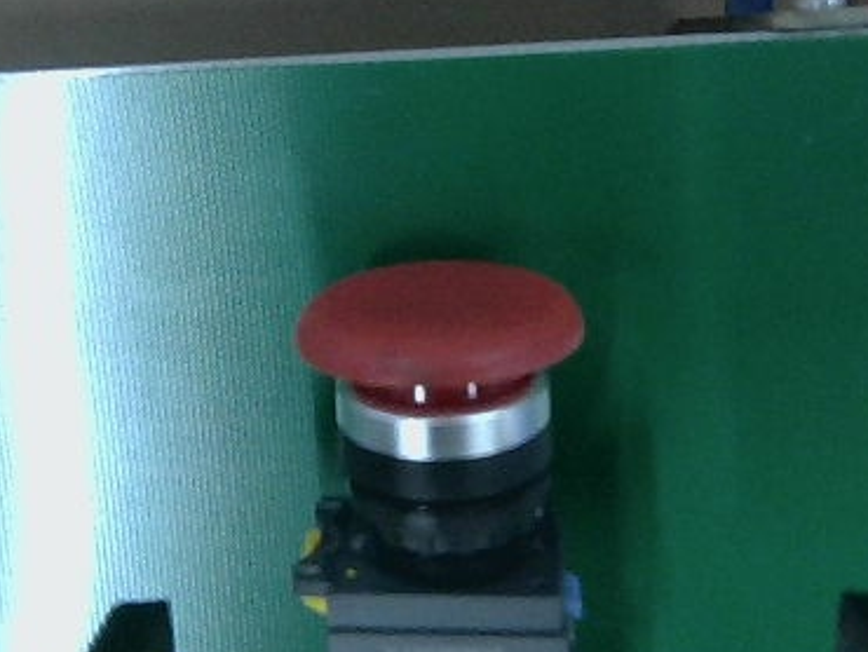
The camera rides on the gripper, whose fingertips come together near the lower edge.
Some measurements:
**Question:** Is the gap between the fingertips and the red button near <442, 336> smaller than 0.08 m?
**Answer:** Yes.

